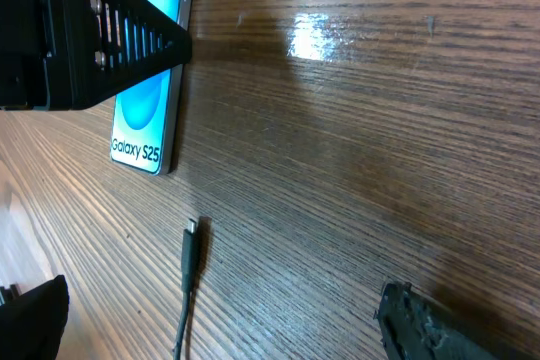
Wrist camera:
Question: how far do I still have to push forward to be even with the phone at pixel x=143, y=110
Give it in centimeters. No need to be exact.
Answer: approx. 13 cm

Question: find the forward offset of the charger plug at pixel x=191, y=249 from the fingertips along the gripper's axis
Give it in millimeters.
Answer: approx. 69 mm

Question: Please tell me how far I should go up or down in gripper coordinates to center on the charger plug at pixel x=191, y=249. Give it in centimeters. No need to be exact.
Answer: down by 3 cm

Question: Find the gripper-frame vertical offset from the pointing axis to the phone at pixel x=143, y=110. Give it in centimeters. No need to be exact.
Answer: up by 3 cm

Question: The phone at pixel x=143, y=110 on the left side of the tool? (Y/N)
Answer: Y

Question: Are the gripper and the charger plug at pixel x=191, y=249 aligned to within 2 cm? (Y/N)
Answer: N

